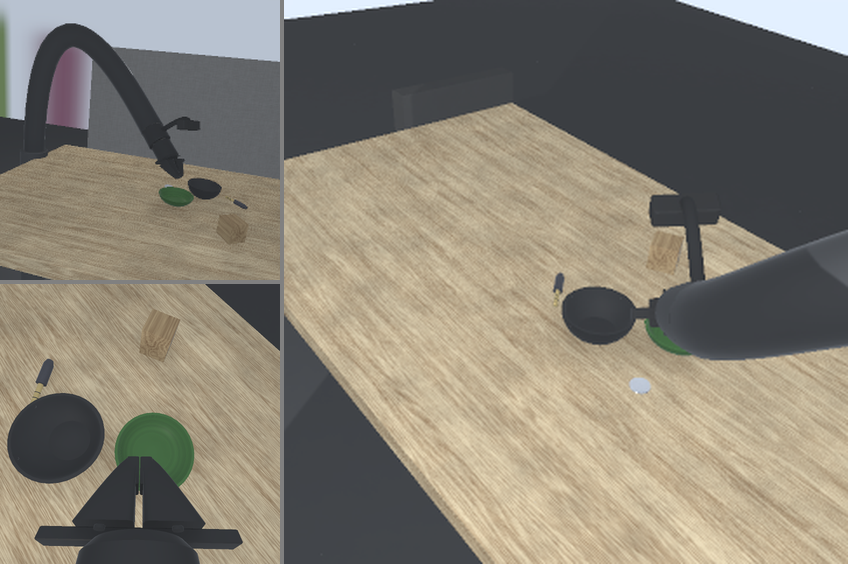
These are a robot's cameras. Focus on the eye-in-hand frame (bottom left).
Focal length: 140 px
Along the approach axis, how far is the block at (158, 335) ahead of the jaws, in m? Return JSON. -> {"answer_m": 0.138}
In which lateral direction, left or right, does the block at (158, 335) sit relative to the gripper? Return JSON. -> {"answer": "right"}
